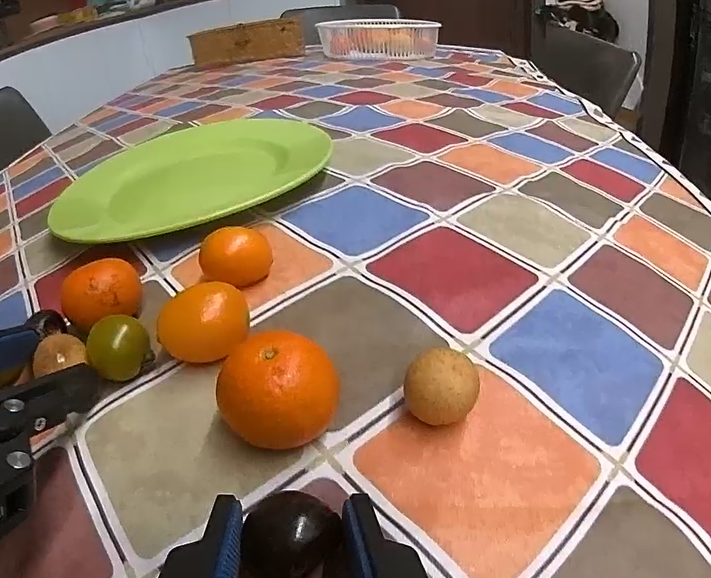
Q1. ok so the checkered tablecloth at 565,320 and the green plate at 190,180, which one is further away from the camera in this shot
A1. The green plate

Q2. ok so the dark fruit at 291,543 and the brown fruit at 59,353, which one is further away from the camera in this shot
A2. The brown fruit

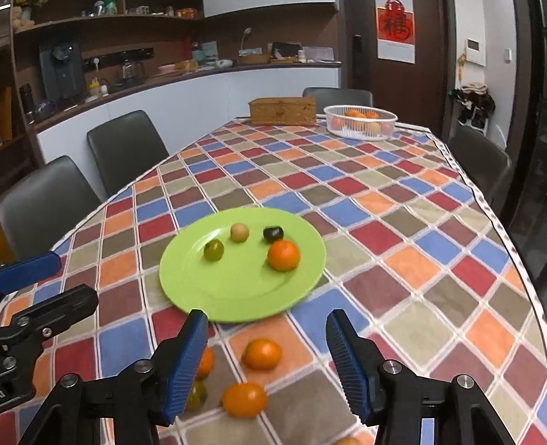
Q3. ok so point 496,232 and the green plate at 229,291, which one is further away from the camera in this shot
A3. Point 496,232

Q4. ok so point 250,276 and point 424,209, which one is further away from the camera in this shot
A4. Point 424,209

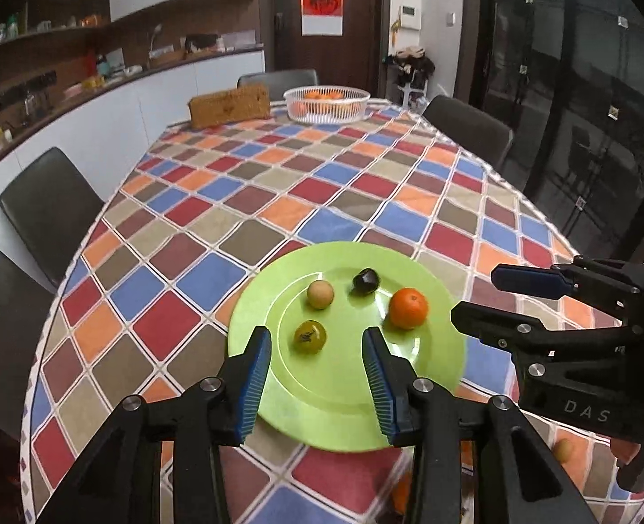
Q5. ok so the tabletop at 364,171 and the olive-green fruit at 309,337, which one is further away from the camera in this shot
A5. The tabletop

Q6. ok so the white basket at 326,104 and point 281,495, which one is further away from the camera in this shot
A6. The white basket at 326,104

